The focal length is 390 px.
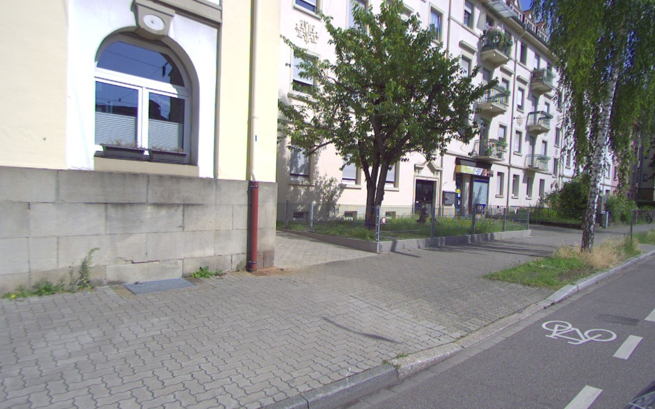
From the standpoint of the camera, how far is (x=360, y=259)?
847 centimetres

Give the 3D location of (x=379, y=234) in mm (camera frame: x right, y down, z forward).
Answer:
(1516, 831, 11236)

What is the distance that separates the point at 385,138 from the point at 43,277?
9607 mm

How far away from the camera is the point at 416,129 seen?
35.7 ft

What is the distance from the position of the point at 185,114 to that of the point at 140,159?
1.11 m

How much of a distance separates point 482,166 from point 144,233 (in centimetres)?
2312

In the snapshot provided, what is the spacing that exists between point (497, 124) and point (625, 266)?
18.7 meters

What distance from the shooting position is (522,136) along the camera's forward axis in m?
30.0

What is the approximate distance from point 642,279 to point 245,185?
8530mm

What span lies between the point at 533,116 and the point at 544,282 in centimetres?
2830

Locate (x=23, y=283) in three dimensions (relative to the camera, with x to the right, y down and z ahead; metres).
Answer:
(-3.70, 0.93, 4.73)

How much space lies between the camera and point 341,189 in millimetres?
16928

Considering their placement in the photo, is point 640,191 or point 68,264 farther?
point 640,191

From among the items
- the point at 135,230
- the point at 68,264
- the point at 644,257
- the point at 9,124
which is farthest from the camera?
the point at 644,257

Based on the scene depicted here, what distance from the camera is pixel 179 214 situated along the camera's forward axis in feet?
19.6

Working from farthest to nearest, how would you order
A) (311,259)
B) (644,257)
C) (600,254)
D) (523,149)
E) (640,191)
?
(640,191)
(523,149)
(644,257)
(600,254)
(311,259)

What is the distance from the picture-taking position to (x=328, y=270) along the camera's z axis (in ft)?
23.8

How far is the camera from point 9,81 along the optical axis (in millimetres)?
4643

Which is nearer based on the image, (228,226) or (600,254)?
(228,226)

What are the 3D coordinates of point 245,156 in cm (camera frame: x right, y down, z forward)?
(-144, -81, 684)

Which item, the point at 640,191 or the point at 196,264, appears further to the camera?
the point at 640,191

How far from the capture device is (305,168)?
15824 mm

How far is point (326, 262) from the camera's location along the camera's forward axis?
8051 millimetres
